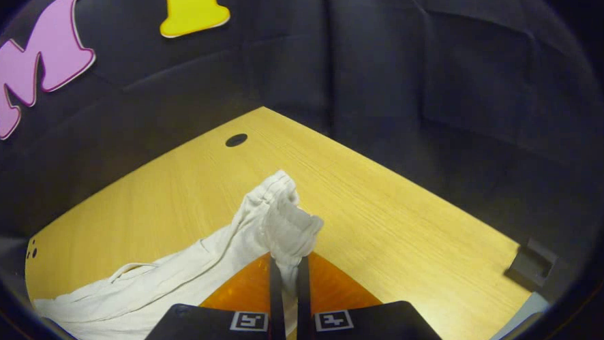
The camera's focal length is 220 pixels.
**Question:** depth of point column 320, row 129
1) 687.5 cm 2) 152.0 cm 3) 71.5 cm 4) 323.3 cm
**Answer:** 3

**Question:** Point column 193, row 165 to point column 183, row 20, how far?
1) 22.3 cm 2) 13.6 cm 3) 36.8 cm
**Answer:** 3

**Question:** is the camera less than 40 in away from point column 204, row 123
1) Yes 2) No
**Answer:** 1

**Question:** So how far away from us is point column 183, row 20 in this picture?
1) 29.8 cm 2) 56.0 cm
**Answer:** 1

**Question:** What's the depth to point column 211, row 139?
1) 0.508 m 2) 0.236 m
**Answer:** 1

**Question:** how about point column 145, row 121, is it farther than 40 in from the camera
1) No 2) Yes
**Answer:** 1

